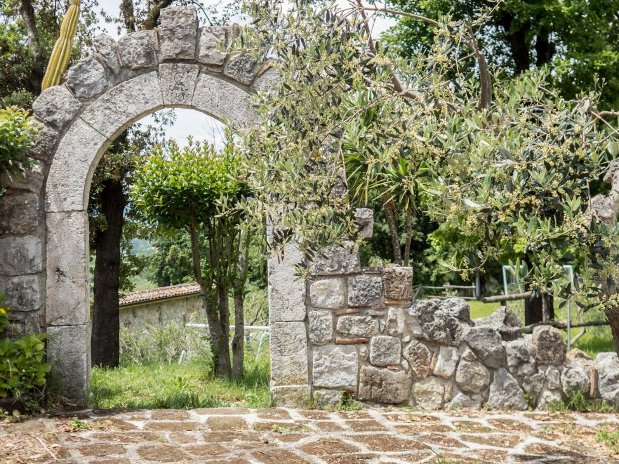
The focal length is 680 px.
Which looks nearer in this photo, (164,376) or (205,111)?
(205,111)

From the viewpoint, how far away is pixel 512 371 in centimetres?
559

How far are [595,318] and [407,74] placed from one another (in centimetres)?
1011

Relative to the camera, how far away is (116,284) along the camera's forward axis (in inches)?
369

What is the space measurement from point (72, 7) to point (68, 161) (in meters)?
1.98

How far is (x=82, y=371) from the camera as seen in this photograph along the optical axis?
558 centimetres

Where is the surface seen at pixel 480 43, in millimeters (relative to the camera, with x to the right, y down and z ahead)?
(2692, -2964, 10598)

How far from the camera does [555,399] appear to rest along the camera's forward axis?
5.61m

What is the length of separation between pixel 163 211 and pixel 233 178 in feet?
2.61

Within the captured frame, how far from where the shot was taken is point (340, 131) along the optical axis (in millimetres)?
3235

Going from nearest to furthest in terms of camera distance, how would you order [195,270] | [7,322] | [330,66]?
[330,66] < [7,322] < [195,270]

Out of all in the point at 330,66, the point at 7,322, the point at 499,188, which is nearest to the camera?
the point at 499,188

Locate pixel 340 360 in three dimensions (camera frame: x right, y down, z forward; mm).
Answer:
(250, 1019, 5475)

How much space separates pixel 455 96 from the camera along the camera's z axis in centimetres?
337

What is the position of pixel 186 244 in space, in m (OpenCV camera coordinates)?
(-3.75, 0.39, 20.99)

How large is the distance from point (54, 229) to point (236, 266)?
2.07 metres

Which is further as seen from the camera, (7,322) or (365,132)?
(7,322)

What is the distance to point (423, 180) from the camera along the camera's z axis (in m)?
4.05

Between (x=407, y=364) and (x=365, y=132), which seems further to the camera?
(x=407, y=364)

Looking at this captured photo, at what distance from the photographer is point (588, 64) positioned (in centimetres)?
920

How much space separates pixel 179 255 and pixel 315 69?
17289 mm

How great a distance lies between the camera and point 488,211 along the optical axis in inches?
104

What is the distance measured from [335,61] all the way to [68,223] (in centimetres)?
330
